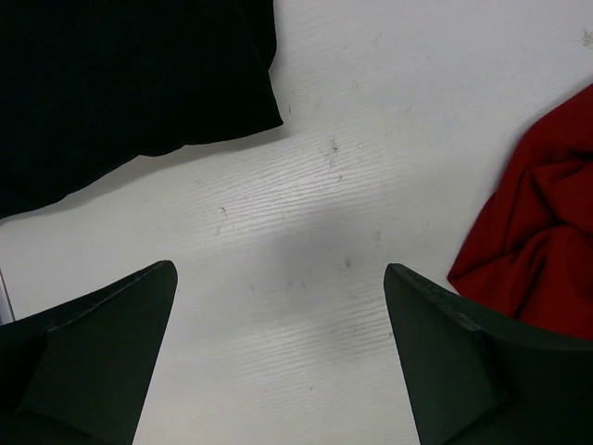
Measured left/right from the fingertips, the red cloth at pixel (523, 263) sits 6 in to the right.
In the pointing direction, the distance still to close between the jaws and the red cloth is 2 in.
